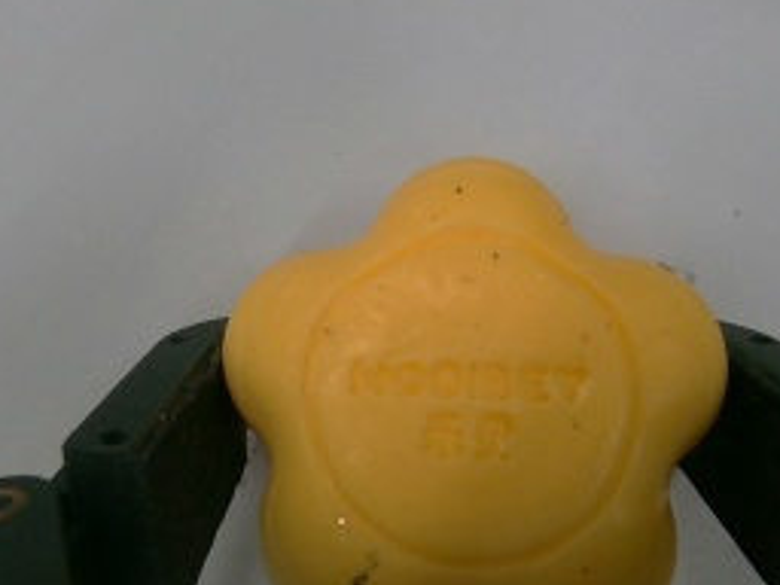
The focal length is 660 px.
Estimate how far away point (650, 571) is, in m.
0.066
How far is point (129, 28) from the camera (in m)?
0.131
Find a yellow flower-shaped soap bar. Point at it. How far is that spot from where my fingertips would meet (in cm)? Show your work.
Where the fingertips would meet: pixel (446, 367), depth ~ 11.4 cm
Yellow flower-shaped soap bar: pixel (476, 364), depth ~ 6.6 cm
Ahead = object depth - fingertip depth = 6.6 - 11.4 = -4.8 cm
Right of the fingertips ~ -0.1 cm
Down from the fingertips ~ -0.3 cm
Straight-line distance = sqrt(ahead**2 + right**2 + down**2) = sqrt((-4.8)**2 + (-0.1)**2 + (-0.3)**2) = 4.8 cm
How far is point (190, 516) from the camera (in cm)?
7.7
